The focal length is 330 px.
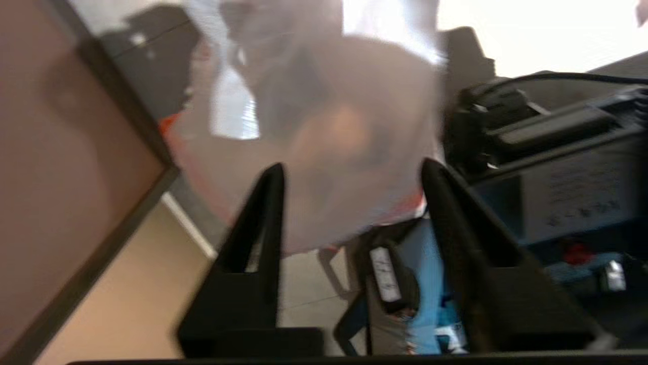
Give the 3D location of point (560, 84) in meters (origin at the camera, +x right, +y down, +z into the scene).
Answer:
(0.371, -0.162, 0.513)

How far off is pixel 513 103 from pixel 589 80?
0.655 ft

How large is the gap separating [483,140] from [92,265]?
0.449 m

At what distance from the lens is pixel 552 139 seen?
0.304m

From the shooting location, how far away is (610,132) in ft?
0.968

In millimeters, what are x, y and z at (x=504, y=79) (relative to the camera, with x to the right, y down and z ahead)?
(282, -169, 512)

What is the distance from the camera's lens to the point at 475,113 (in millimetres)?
323

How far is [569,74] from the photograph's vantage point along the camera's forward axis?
0.508m

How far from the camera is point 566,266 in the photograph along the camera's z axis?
0.364m

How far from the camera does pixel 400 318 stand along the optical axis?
0.232 meters

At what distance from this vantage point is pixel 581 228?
335 millimetres

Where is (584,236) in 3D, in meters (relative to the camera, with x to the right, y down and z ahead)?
(0.271, 0.052, 0.339)

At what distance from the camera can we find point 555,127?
311 millimetres

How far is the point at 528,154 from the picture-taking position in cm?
31.0
